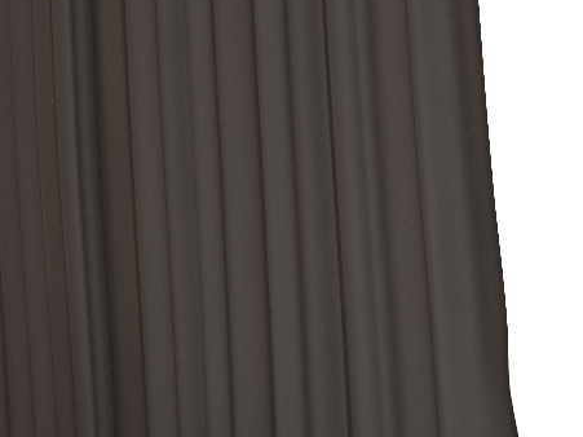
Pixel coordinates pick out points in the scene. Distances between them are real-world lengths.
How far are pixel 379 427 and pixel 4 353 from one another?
2.37 ft

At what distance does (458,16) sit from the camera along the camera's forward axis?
1094mm

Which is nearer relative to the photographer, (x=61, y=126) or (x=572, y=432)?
(x=61, y=126)

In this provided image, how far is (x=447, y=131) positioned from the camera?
111 cm

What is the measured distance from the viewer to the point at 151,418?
55.8 inches

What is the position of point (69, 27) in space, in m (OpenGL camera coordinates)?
(-0.30, 0.26, -1.54)

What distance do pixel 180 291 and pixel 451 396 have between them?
0.42 meters

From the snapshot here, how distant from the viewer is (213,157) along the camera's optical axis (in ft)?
4.40

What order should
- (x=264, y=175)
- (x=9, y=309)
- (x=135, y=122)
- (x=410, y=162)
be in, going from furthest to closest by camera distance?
(x=9, y=309), (x=135, y=122), (x=264, y=175), (x=410, y=162)

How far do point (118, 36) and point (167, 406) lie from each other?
479mm

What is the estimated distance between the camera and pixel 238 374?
1.30 meters

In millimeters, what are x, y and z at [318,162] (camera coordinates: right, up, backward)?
(30, 61, -1250)

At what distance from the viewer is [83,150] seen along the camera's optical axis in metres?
1.56

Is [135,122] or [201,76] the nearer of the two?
[201,76]

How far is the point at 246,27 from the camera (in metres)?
1.32

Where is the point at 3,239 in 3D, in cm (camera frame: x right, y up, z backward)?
(-42, -3, -167)

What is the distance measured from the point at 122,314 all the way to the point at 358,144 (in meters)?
0.46

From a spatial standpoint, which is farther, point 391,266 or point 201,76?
point 201,76

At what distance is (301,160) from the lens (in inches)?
49.2

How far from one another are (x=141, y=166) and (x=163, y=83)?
11 centimetres

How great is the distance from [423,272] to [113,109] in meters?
0.54

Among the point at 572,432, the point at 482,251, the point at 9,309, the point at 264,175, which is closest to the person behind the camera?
the point at 482,251

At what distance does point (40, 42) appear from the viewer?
1598mm
